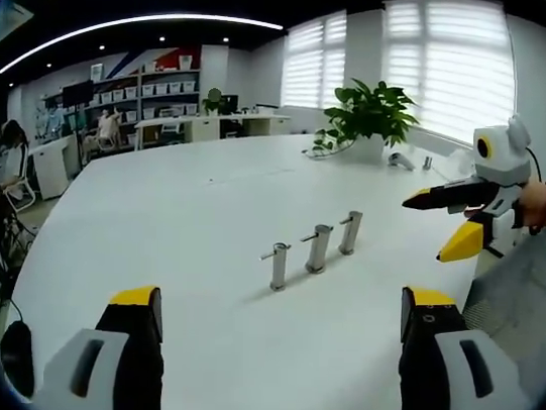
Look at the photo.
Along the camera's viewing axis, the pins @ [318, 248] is 0.8 ft out.
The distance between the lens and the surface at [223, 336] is 0.6 ft.
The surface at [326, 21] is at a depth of 8.5 ft.
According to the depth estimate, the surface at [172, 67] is 13.5 ft from the camera.
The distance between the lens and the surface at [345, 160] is 2.7 ft.
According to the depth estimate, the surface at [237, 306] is 0.7 ft from the camera.
